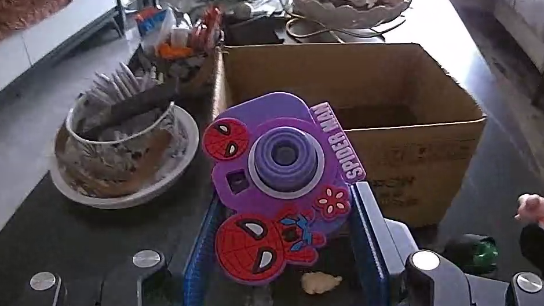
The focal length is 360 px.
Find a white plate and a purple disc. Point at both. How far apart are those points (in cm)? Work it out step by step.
White plate: at (117, 203), depth ~ 36.1 cm
Purple disc: at (285, 153), depth ~ 11.2 cm
Offset across the image ~ 21.3 cm
Depth offset = 36.1 - 11.2 = 24.9 cm
Total distance = sqrt(offset across the image**2 + depth offset**2) = sqrt(21.3**2 + 24.9**2) = 32.8 cm
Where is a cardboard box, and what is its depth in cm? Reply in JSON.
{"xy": [436, 142], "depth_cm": 28.0}
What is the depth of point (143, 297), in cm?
6.4
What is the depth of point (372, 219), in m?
0.093
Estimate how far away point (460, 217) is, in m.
0.368
